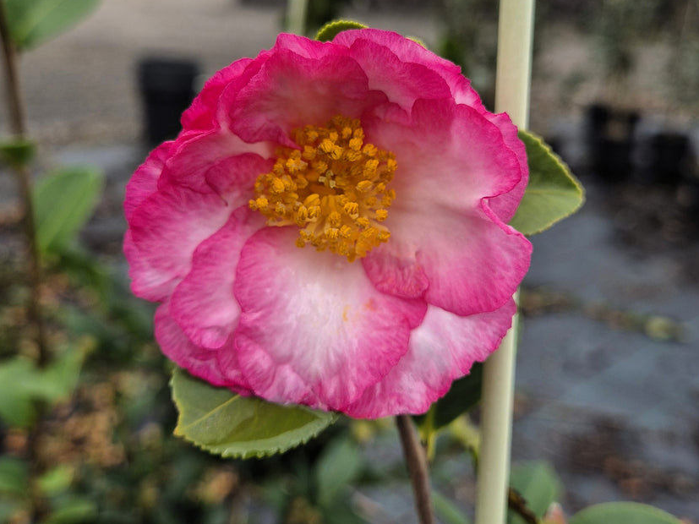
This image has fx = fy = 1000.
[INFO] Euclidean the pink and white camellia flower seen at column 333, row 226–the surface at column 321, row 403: 3 centimetres
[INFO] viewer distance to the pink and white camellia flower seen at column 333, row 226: 18 centimetres
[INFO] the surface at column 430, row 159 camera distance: 18 centimetres
